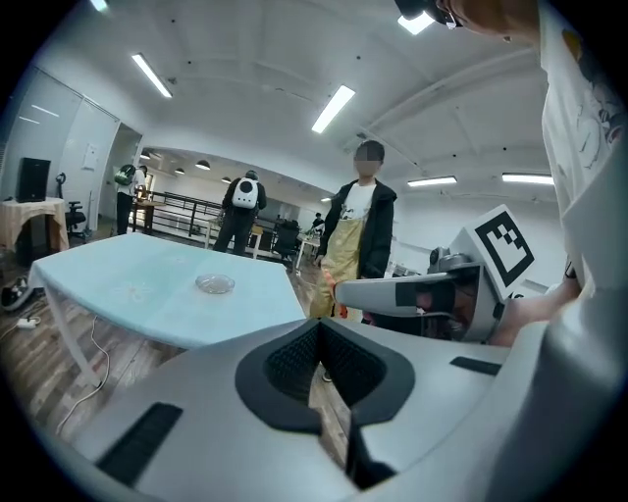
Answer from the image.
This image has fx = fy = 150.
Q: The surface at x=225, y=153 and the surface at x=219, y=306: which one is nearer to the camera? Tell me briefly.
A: The surface at x=219, y=306, I think.
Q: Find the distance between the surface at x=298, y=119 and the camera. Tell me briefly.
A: Somewhere near 2.44 meters.
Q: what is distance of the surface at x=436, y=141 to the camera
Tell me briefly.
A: I'd say 1.97 meters.
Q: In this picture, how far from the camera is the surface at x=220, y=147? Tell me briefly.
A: The camera is 2.49 meters from the surface at x=220, y=147.
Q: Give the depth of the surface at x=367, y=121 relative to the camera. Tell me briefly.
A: 2.24 meters, roughly.
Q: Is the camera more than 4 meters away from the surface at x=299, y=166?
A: No
